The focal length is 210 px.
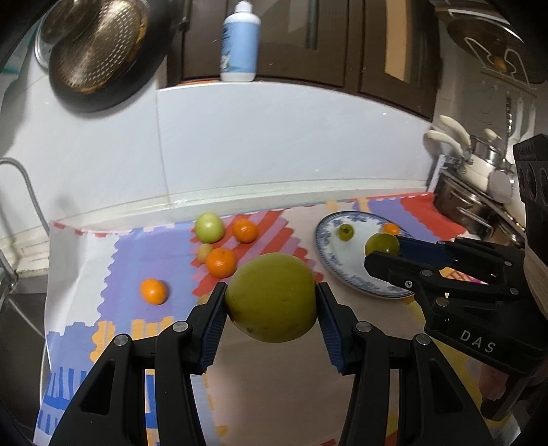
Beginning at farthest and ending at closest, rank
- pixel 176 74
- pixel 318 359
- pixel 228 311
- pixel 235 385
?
pixel 176 74, pixel 318 359, pixel 235 385, pixel 228 311

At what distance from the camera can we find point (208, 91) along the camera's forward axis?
0.255 meters

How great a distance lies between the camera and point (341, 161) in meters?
0.403

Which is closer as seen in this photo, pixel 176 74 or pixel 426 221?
pixel 176 74

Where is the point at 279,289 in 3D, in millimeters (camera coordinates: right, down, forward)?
(4, 25, 92)

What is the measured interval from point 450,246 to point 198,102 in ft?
1.152

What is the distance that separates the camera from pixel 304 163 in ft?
1.258

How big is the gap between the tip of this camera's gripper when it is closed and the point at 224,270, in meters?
0.147

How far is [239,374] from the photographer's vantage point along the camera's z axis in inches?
6.93

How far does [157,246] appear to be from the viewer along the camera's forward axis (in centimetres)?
31.1

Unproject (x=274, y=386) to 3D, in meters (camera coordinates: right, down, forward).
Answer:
(0.003, 0.151, 0.167)

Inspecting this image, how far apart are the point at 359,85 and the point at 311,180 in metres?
0.265

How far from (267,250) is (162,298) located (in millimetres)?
171

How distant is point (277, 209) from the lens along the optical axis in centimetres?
40.3

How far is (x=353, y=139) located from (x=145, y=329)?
1.567ft

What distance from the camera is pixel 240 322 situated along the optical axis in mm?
95

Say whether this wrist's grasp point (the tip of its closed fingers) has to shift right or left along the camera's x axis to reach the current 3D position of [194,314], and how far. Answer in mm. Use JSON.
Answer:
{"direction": "left", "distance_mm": 34}

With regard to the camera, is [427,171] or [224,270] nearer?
[224,270]

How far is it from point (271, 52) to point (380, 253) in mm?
393

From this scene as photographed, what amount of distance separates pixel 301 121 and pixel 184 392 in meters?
0.381

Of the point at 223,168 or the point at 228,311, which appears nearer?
the point at 228,311

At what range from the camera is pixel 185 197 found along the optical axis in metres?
0.350

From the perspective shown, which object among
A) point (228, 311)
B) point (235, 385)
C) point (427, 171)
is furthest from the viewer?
point (427, 171)

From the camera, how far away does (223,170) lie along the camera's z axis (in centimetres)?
34.4

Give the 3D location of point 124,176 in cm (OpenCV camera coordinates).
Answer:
(-25.0, -9.6, 28.4)

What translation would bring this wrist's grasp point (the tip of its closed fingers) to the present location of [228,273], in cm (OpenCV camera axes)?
(-5.7, 1.8, 13.8)

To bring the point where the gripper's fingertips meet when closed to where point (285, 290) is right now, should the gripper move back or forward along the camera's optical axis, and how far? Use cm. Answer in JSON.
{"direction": "back", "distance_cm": 3.8}
